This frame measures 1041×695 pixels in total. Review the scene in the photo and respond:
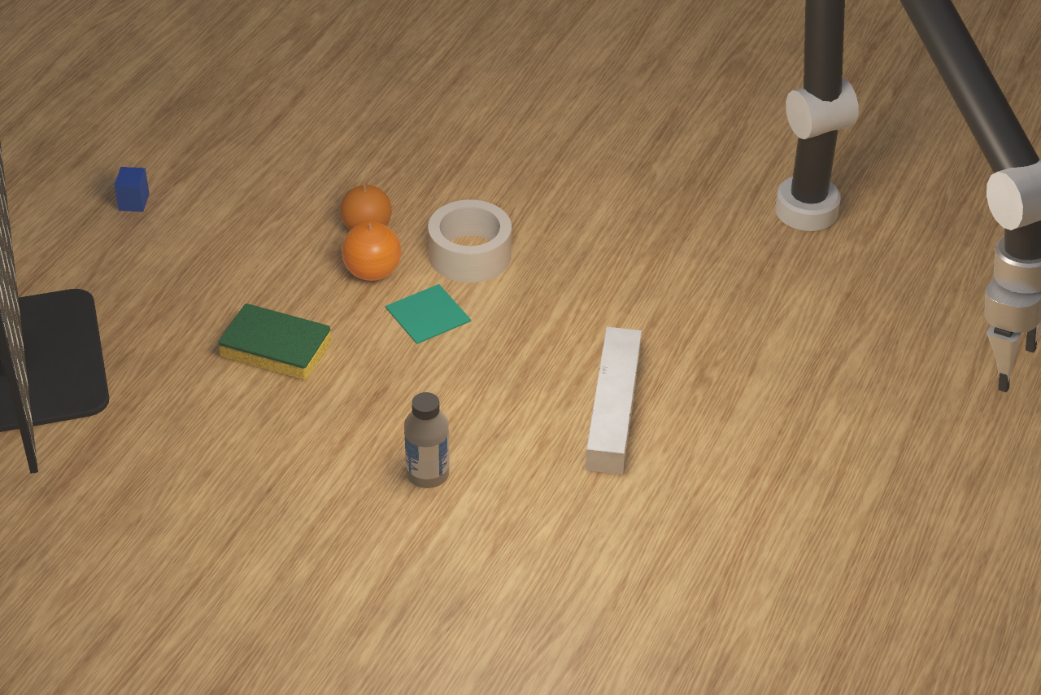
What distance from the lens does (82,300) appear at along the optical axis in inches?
92.20

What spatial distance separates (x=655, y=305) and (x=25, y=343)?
0.766m

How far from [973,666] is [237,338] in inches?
36.48

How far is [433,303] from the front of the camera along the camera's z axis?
235.6 centimetres

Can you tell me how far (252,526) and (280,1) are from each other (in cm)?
102.9

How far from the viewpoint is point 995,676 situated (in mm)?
1962

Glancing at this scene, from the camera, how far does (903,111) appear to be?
265.7cm

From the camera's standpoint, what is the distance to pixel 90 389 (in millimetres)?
2232

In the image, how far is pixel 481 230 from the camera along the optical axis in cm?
244.5

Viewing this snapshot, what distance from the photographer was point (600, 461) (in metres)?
2.148

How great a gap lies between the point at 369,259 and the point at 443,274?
104 mm

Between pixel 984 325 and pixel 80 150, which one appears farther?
pixel 80 150

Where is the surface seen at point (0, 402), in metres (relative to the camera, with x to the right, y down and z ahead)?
(-0.604, 0.064, 2.214)

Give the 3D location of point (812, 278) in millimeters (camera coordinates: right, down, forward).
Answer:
(368, -87, 2403)

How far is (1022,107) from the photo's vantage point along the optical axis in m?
2.667

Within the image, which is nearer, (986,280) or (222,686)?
(222,686)

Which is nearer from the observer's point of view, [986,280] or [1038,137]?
[986,280]
